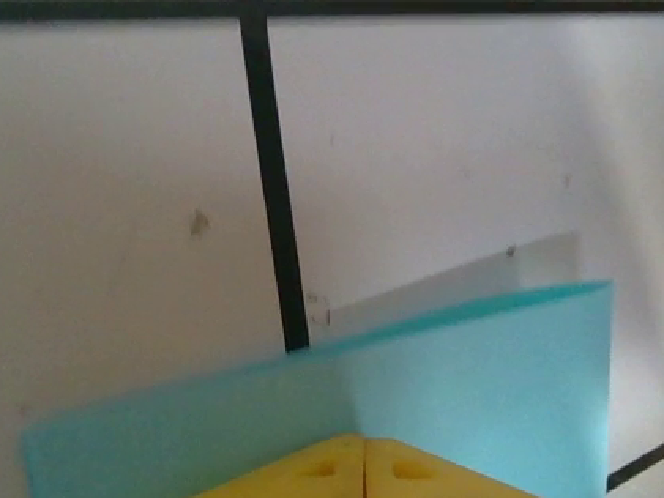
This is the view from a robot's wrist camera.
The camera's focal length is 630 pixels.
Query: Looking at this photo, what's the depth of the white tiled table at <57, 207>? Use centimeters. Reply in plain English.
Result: The white tiled table at <57, 207> has a depth from the camera of 7.6 centimeters.
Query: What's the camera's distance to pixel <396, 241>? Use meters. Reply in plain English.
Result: Pixel <396, 241> is at a depth of 0.100 meters.
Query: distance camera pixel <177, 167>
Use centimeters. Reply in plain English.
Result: Along the camera's viewing axis, pixel <177, 167> is 8.2 centimeters out.
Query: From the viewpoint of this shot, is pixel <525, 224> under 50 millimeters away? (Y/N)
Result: N
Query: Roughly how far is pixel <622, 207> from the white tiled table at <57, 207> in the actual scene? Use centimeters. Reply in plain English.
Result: From pixel <622, 207> to the white tiled table at <57, 207> it is 10.6 centimeters.
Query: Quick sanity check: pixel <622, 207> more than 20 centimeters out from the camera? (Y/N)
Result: N
